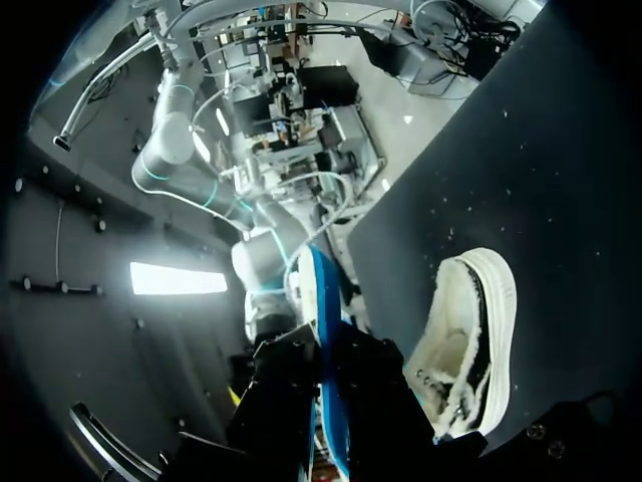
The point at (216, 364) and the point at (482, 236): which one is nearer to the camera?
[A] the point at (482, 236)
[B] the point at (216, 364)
A
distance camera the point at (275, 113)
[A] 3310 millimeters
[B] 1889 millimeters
B
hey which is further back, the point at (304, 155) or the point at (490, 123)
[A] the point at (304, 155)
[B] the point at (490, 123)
A
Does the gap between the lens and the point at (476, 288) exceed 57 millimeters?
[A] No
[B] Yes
B
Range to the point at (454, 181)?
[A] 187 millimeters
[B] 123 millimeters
A
